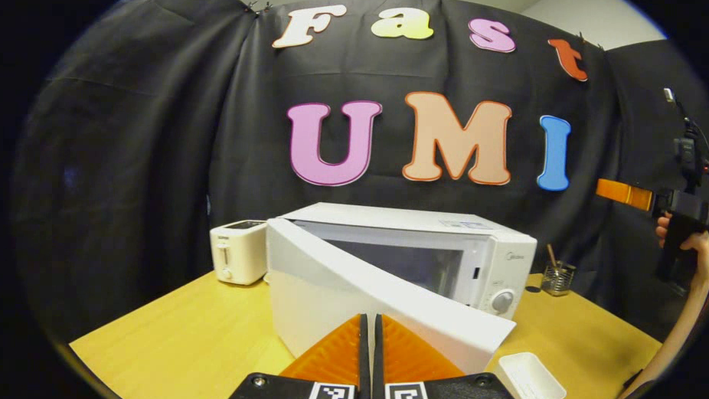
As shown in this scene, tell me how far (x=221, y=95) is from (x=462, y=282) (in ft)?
3.25

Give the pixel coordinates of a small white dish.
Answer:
(531, 382)

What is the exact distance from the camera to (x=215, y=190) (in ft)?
2.50

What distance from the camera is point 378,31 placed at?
2.272ft

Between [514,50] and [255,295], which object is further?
[514,50]

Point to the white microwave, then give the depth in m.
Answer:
(432, 233), 0.337 m

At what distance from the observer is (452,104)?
639 millimetres

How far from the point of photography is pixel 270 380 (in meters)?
0.06

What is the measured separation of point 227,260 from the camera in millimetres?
539

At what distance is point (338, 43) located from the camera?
0.72m

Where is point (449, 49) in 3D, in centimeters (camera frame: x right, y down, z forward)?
(30.4, -58.0, 63.3)

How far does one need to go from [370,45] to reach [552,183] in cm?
81.0

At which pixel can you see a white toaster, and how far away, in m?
[237,252], 0.544 m

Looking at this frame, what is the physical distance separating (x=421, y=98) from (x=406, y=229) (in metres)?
0.51

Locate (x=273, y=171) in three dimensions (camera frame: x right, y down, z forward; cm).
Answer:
(-27.0, -10.9, 78.1)

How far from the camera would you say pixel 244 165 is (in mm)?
793

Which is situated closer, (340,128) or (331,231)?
(331,231)

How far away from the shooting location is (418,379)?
0.07m

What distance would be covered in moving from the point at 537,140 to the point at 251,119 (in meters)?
0.97
